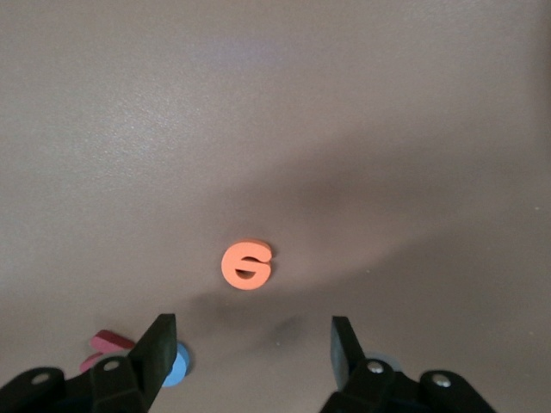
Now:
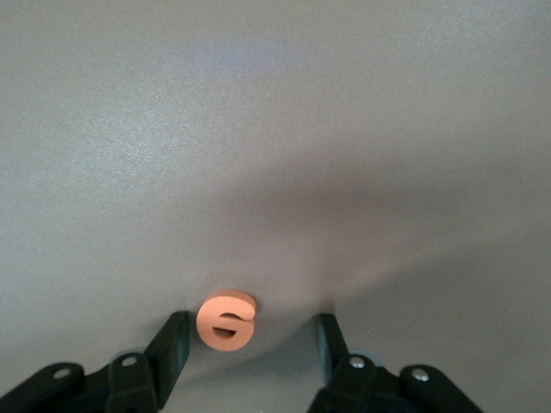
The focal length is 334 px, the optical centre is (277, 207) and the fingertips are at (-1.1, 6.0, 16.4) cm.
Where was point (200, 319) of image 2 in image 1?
[224, 263]
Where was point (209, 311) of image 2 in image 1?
[232, 255]
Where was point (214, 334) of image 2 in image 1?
[237, 275]
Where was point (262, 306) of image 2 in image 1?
[277, 251]
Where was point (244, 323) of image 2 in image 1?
[262, 265]
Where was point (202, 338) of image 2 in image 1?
[227, 279]
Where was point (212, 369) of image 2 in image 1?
[235, 307]
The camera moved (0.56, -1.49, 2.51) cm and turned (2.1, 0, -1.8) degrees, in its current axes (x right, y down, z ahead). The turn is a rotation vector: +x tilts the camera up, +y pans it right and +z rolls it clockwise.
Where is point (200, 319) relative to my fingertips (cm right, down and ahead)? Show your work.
In image 1: (224, 263)
Lens distortion: small
With the camera's turn undone = (224, 263) rotated by (-2.1, 0, 1.8) degrees = (222, 274)
Disparity in y = 274 − 319 = -45 px
Pixels from centre = 274 − 207 = 67 px
Depth = (focal length × move down − pixels from centre × move ahead) / disparity = (334 × (-1.49) − 67 × 2.51) / (-45) = (-497.66 − 168.17) / (-45) = -665.83 / (-45) = 14.8 cm
Right of the camera = (x − centre x) × depth / focal length = (200 − 277) × 14.8 / 334 = -3.4 cm
Down from the camera = (y − centre y) × depth / focal length = (319 − 207) × 14.8 / 334 = 5.0 cm
From the fingertips = (right, down, depth) − fingertips = (-3.4, 5.0, 14.8) − (-1.1, 6.0, 16.4) = (-2.3, -1.0, -1.6) cm
Between the fingers? maybe
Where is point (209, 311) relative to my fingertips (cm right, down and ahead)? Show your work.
In image 1: (232, 255)
Lens distortion: small
With the camera's turn undone = (232, 255) rotated by (-2.1, 0, 1.8) degrees = (230, 266)
Disparity in y = 266 − 311 = -45 px
Pixels from centre = 266 − 207 = 59 px
Depth = (focal length × move down − pixels from centre × move ahead) / disparity = (334 × (-1.49) − 59 × 2.51) / (-45) = (-497.66 − 148.09) / (-45) = -645.75 / (-45) = 14.3 cm
Right of the camera = (x − centre x) × depth / focal length = (209 − 277) × 14.3 / 334 = -2.9 cm
Down from the camera = (y − centre y) × depth / focal length = (311 − 207) × 14.3 / 334 = 4.5 cm
From the fingertips = (right, down, depth) − fingertips = (-2.9, 4.5, 14.3) − (-1.1, 6.0, 16.4) = (-1.8, -1.5, -2.1) cm
Between the fingers? maybe
